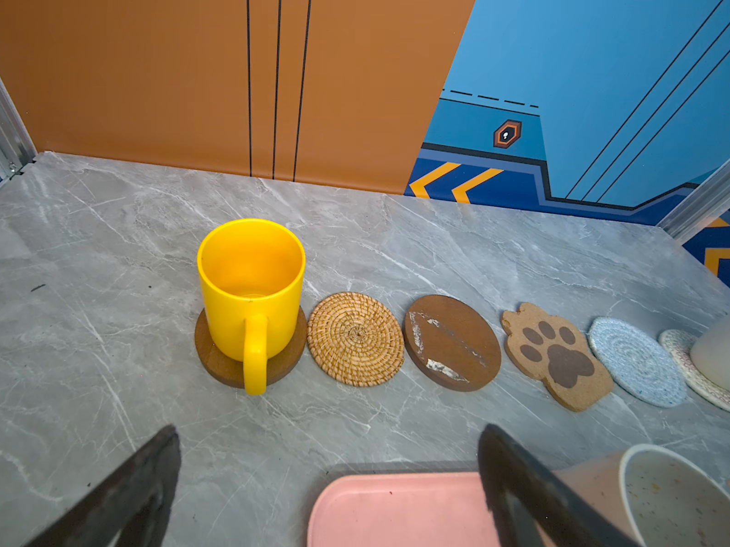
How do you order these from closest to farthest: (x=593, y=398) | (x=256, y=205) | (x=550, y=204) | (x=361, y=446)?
(x=361, y=446) < (x=593, y=398) < (x=256, y=205) < (x=550, y=204)

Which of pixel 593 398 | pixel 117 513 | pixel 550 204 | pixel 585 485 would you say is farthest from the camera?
pixel 550 204

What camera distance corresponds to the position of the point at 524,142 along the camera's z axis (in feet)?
1.792

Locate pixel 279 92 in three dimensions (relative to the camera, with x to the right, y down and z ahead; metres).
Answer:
(-0.123, -0.241, 0.424)

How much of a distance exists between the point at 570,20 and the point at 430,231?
1.001ft

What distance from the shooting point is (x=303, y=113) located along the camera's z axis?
1.477 ft

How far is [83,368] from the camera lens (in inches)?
9.54

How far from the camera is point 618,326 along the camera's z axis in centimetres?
44.9

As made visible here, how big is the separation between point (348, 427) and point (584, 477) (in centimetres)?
17.0

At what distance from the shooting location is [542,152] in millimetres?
567

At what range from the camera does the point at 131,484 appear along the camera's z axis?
0.216 ft

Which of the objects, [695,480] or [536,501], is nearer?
[536,501]

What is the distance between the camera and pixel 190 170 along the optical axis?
446 millimetres

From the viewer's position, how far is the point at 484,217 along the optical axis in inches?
22.10

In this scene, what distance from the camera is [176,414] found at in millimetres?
242

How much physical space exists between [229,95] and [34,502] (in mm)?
447

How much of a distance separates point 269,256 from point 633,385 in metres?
0.426

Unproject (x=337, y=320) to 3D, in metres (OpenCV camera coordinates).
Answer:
(-0.032, 0.048, 0.337)

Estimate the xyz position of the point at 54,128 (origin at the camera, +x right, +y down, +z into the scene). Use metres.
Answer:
(-0.457, -0.200, 0.399)

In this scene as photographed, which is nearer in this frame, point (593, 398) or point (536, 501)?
point (536, 501)

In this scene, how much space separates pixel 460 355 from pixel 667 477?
0.156 m

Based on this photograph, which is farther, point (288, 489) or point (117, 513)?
point (288, 489)

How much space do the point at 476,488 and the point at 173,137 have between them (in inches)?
21.84
